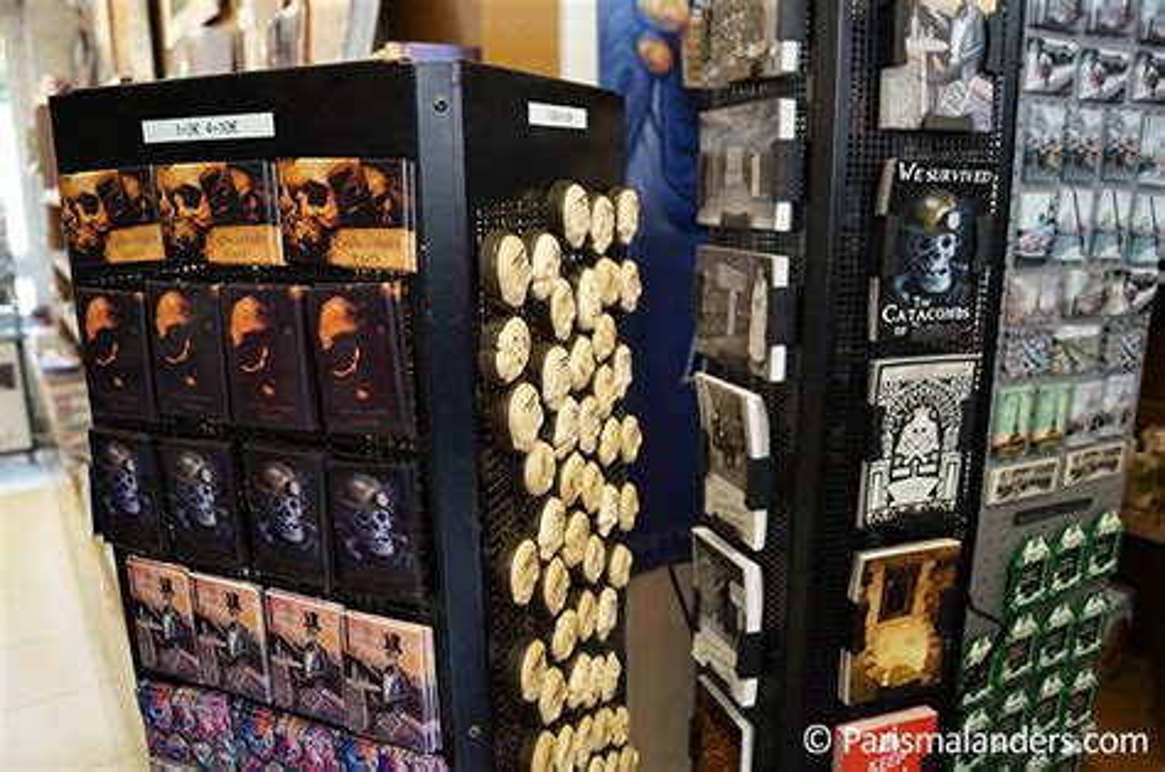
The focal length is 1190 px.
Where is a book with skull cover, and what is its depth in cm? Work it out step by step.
Location: (930, 249)
Opposite edges: (910, 338), (945, 165)
Size in the image = √((945 - 910)² + (338 - 165)²) = 177 px
Physical size ≈ 13.9 cm
Depth = focal length · physical size / size in the image = 1190 · 13.9 / 177 = 93.5 cm
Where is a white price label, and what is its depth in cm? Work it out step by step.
Location: (210, 129)
Opposite edges: (143, 131), (274, 124)
Size in the image = √((274 - 143)² + (131 - 124)²) = 131 px
Physical size ≈ 8.6 cm
Depth = focal length · physical size / size in the image = 1190 · 8.6 / 131 = 78.1 cm
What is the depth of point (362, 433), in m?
0.770
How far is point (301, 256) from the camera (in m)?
0.770
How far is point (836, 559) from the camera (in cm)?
99.4
